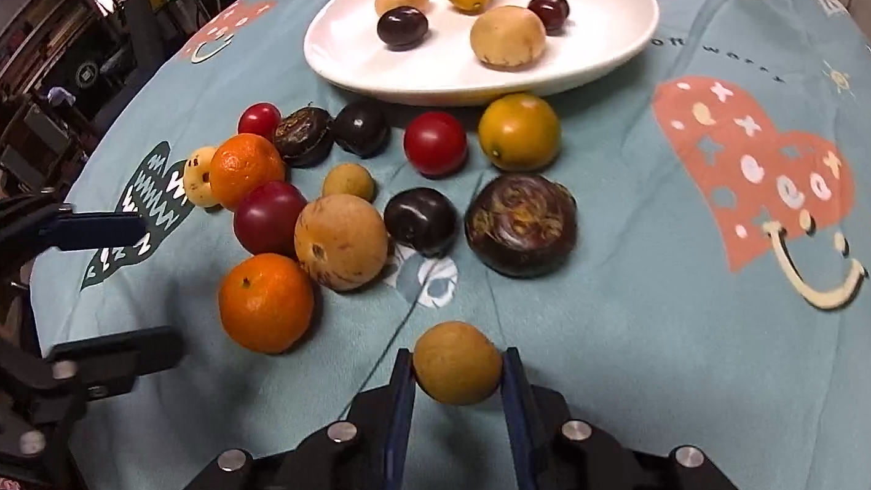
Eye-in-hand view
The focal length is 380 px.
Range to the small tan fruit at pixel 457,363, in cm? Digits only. 10.7
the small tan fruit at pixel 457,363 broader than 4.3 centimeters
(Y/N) N
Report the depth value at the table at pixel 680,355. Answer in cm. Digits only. 13.2
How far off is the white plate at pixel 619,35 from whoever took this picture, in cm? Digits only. 20.1
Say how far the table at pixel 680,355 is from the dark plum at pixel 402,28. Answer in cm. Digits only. 24.7
